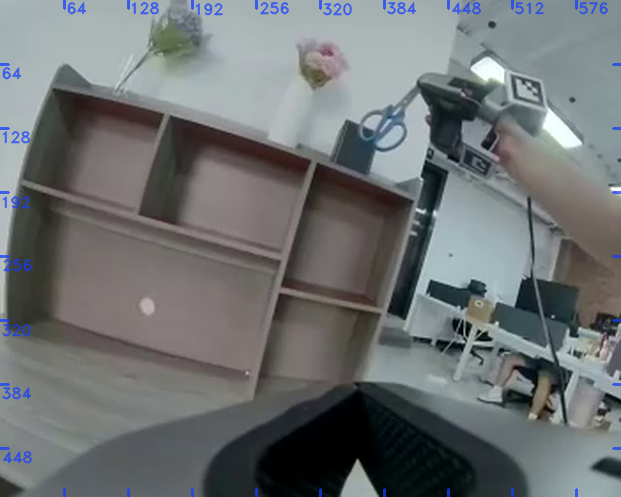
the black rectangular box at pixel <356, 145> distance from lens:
56 cm.
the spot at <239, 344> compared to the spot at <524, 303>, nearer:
The spot at <239, 344>.
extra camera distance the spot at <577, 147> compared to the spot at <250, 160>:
126 cm.
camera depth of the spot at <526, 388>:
208 cm.
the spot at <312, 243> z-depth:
65 cm.
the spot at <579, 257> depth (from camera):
344 cm.
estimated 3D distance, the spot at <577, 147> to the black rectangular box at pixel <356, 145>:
306 cm.
